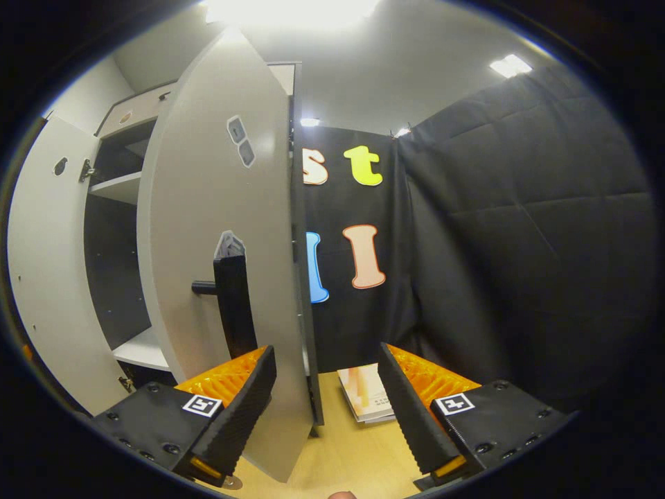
From the lens, the surface at (485, 239) is about 0.685 m away.
From the lens, the surface at (337, 314) is about 0.895 m away.
From the lens, the surface at (497, 339) is about 0.595 m away.
From the lens, the surface at (486, 272) is about 0.680 m away.
From the lens, the surface at (433, 343) is about 0.895 m away.
From the lens, the surface at (394, 244) is about 1.060 m away.
